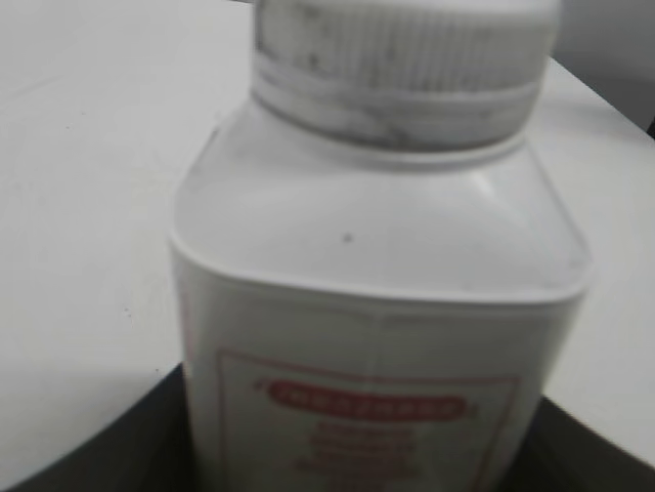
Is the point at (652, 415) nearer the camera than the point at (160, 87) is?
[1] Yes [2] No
1
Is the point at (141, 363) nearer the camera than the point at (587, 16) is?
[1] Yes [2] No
1
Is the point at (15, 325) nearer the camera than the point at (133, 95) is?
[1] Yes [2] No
1
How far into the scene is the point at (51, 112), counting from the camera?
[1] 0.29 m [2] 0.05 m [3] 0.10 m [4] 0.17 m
1
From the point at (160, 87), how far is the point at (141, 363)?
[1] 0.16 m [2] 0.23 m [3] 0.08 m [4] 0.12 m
2
